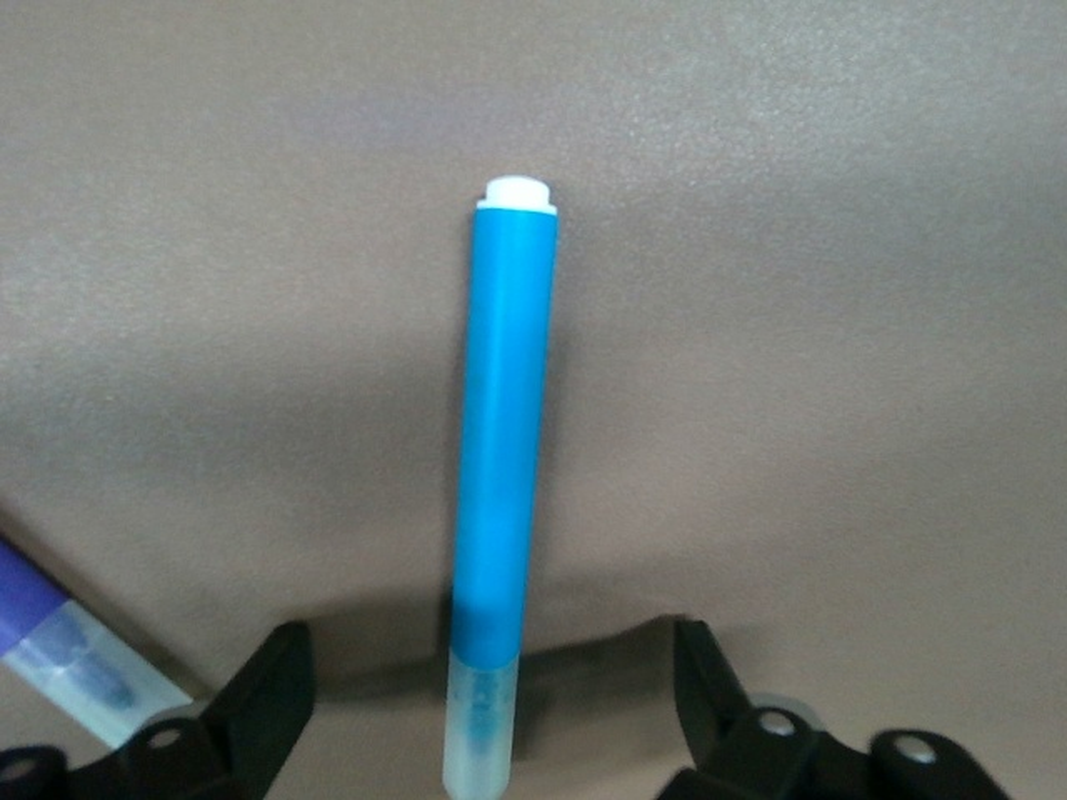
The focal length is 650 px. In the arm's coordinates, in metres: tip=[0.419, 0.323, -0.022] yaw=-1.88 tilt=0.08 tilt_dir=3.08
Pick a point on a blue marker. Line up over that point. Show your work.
Blue marker: pixel (512, 265)
Going straight down, the gripper lands at: (494, 637)
Offset right in the image: about 0.006 m
Offset up in the image: about 0.092 m
Image right, in the arm's axes = (cos(yaw), sin(yaw)) = (cos(-1.88), sin(-1.88)) = (-0.304, -0.953)
Image up, in the arm's axes = (-sin(yaw), cos(yaw)) = (0.953, -0.304)
Move = offset right * image right + offset up * image up = 0.006 * (-0.304, -0.953) + 0.092 * (0.953, -0.304) = (0.086, -0.034) m
New position = tip + move = (0.419, 0.323) + (0.086, -0.034) = (0.505, 0.289) m
Distance to move = sqrt(0.086^2 + (-0.034)^2) = 0.092 m
Lined up already (within 0.02 m)? 0.092 >= 0.02, so no
